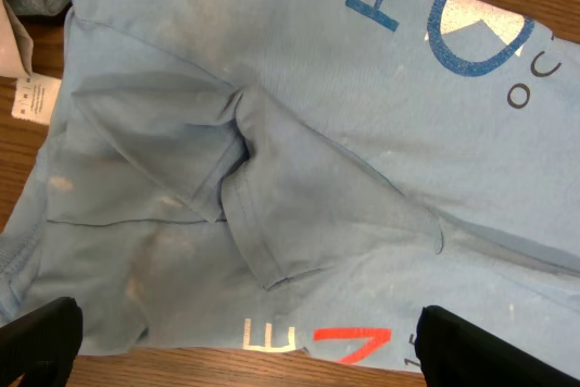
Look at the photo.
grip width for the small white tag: 2 centimeters
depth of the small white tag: 20 centimeters
